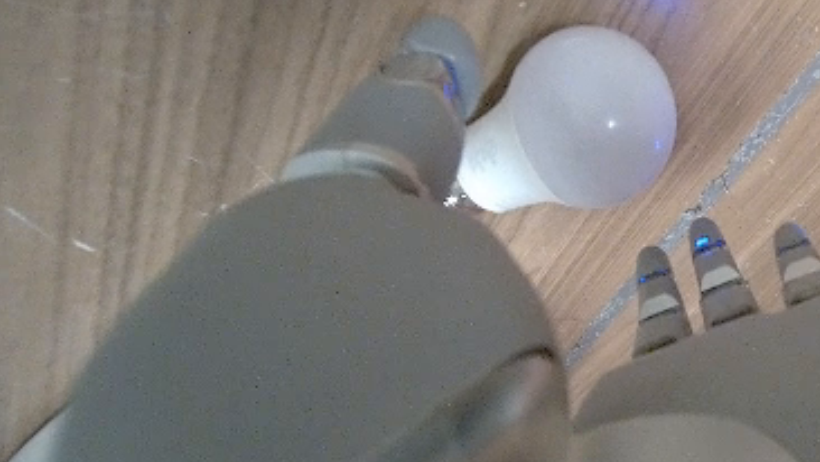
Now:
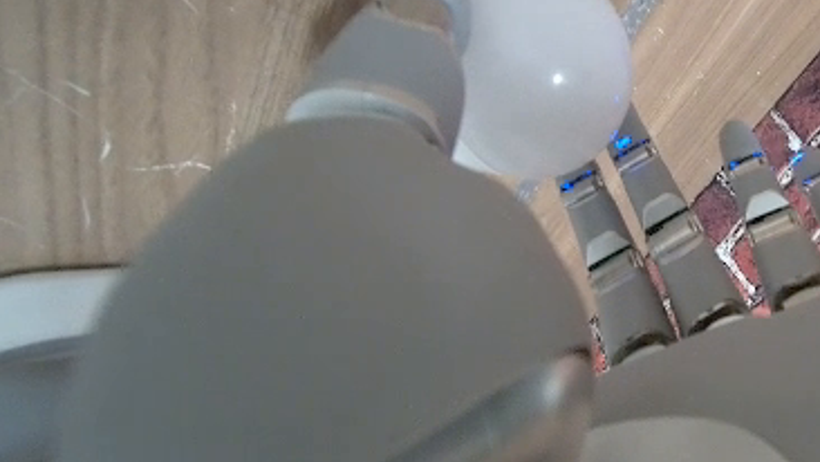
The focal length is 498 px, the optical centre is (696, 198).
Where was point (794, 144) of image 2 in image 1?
out of view
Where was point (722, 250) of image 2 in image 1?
hidden
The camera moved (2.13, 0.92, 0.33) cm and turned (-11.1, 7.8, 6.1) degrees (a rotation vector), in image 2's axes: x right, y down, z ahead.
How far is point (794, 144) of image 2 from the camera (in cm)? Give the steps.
Same point in image 1: out of view, so can't triangulate
Estimated depth ≈ 51.7 cm
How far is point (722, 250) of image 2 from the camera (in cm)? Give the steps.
Same point in image 1: hidden, so can't triangulate
Estimated depth ≈ 57.7 cm
